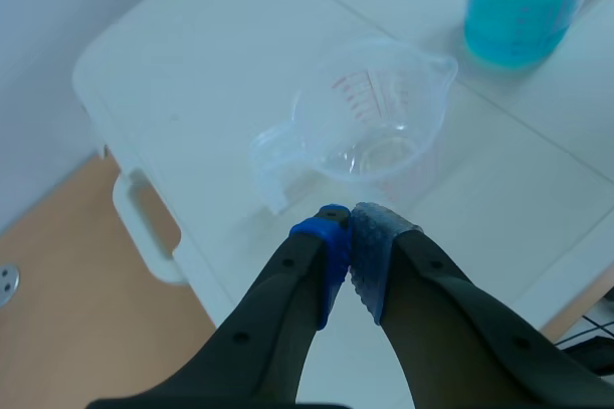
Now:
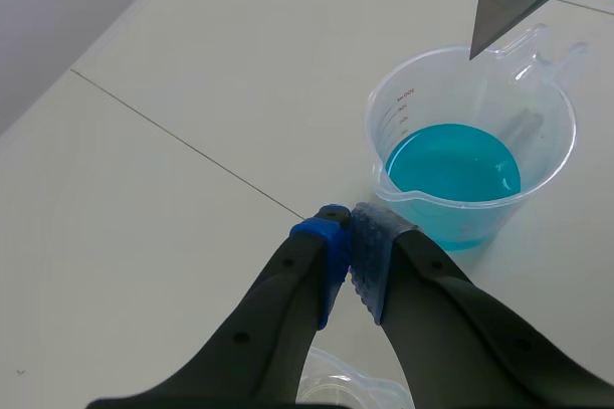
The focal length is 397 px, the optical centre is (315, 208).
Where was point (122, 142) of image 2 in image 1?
out of view
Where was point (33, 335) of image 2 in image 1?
[180, 99]
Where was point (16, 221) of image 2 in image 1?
[174, 30]
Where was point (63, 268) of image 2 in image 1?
[205, 61]
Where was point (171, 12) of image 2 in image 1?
out of view
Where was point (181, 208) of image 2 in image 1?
[299, 28]
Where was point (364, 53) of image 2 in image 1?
out of view
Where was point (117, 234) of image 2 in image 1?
[248, 42]
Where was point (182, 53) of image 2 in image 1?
out of view
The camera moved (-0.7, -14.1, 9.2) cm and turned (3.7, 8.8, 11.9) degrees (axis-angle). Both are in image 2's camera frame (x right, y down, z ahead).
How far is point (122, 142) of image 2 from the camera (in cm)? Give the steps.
In image 1: out of view, so can't triangulate
Depth ≈ 34.2 cm
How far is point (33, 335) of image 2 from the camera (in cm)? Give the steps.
In image 1: (180, 99)
Lens distortion: small
Without the rotation = (180, 99) rotated by (-3.7, -8.8, -11.9) degrees = (92, 157)
Disparity in y = 157 - 335 = -178 px
Pixels from centre = 157 - 208 = -51 px
Depth = (focal length * move down - pixels from centre * move ahead) / disparity = (397 * (-14.1) - (-51) * 9.2) / (-178) = (-5597.7 - (-469.2)) / (-178) = -5128.5 / (-178) = 28.8 cm
